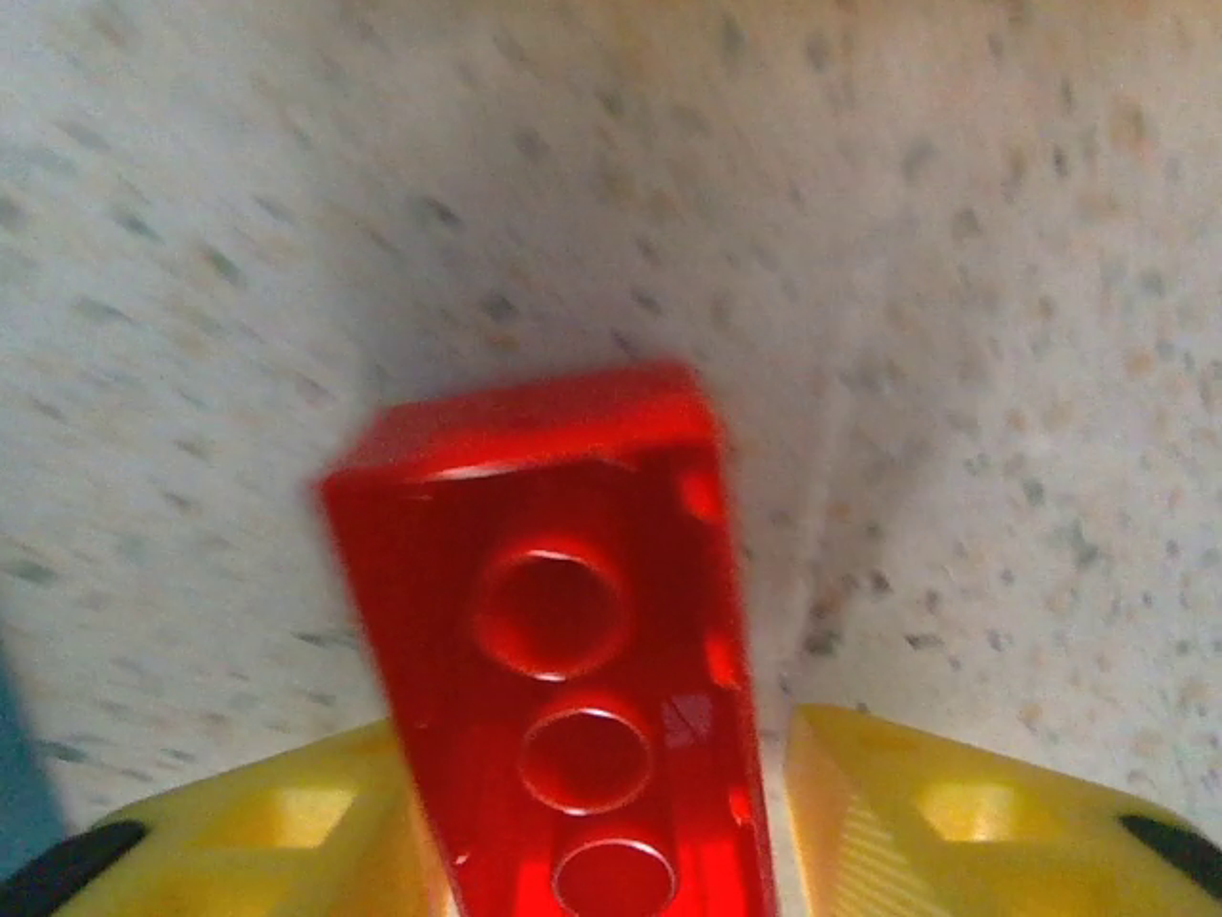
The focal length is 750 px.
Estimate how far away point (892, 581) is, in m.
0.09
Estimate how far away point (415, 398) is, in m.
0.08
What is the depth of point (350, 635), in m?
0.09
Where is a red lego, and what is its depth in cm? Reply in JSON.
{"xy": [531, 535], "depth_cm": 6.3}
